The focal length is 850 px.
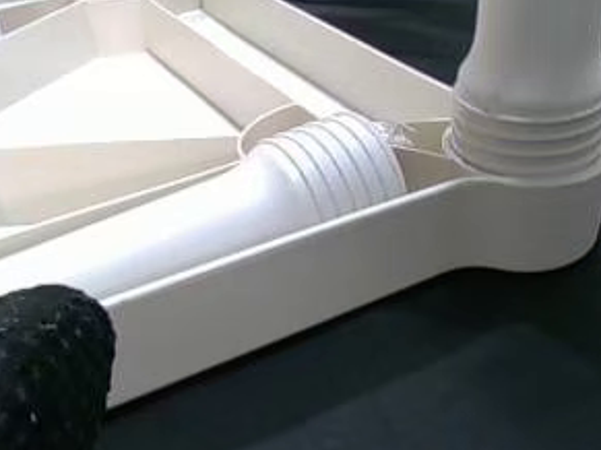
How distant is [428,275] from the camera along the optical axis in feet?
0.802

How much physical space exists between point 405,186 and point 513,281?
4.4 cm

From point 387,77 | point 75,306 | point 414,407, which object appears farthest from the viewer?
point 387,77

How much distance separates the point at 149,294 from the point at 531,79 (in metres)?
0.110

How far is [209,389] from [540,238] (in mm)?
100

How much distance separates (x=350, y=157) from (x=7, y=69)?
0.698 feet

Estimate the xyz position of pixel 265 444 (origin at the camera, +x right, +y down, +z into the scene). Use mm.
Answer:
(-8, 53, 203)

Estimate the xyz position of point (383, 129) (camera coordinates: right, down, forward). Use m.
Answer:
(0.024, -0.027, 0.243)

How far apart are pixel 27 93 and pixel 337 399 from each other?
24.4 centimetres

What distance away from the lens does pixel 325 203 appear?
224 millimetres

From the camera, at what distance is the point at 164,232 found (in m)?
0.215

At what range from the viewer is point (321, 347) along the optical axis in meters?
0.230

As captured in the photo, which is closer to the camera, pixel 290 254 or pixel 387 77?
pixel 290 254

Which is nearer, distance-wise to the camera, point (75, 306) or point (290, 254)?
point (75, 306)

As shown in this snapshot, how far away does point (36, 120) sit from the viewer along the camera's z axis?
365 mm

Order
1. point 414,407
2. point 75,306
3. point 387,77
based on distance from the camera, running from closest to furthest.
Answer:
point 75,306, point 414,407, point 387,77

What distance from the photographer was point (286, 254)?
0.213 m

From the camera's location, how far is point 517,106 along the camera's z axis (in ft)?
0.725

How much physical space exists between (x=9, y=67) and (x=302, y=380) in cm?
23.4

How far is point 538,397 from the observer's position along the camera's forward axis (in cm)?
20.8

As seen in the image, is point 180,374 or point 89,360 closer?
point 89,360

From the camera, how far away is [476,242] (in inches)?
9.52

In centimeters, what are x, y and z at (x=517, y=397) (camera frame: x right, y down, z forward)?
(5.4, 4.3, 20.9)
